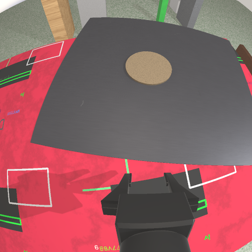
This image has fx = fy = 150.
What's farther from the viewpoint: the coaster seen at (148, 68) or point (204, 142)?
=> The coaster seen at (148, 68).
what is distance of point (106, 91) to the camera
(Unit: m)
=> 0.272 meters.
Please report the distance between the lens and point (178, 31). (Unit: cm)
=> 35.5 centimeters.
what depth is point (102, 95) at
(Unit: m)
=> 0.269 meters.
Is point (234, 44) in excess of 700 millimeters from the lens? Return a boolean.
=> True
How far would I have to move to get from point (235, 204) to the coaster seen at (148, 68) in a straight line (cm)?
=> 32.0 centimeters.
